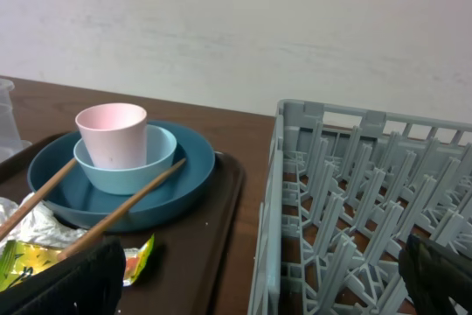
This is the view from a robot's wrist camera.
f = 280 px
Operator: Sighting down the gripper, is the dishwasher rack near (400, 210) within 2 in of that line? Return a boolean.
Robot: false
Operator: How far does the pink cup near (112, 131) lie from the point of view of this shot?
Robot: approximately 11.7 in
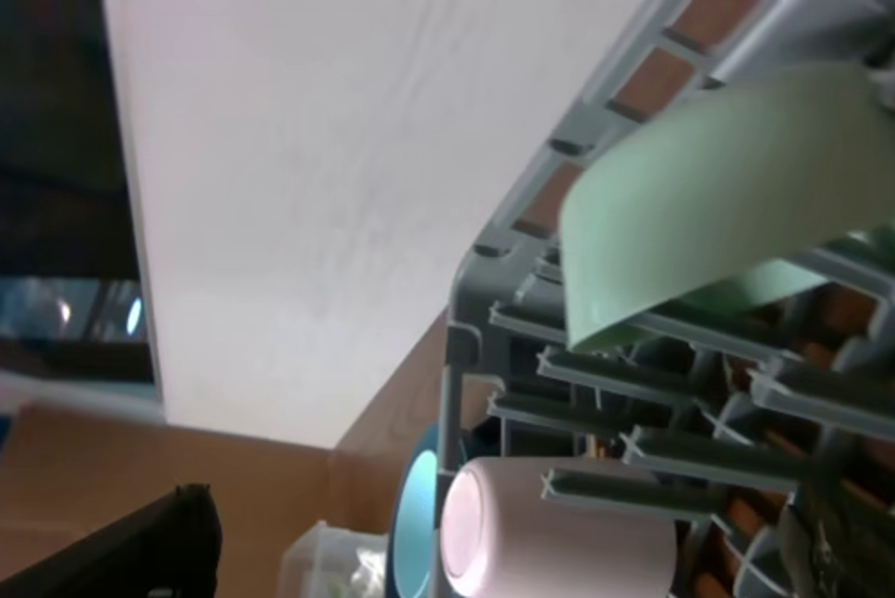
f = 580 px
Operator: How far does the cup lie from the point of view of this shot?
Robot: approximately 8.8 in
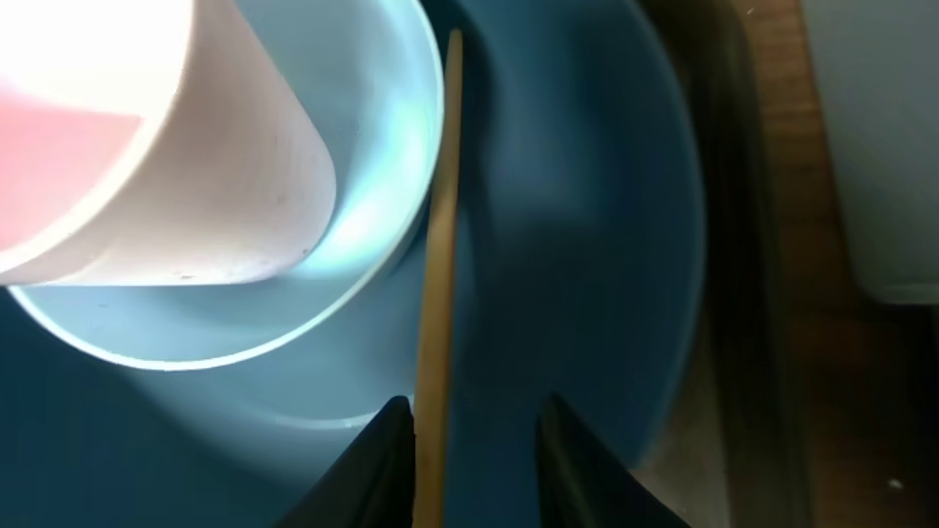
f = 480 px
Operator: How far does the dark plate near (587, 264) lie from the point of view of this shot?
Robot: approximately 5.3 in
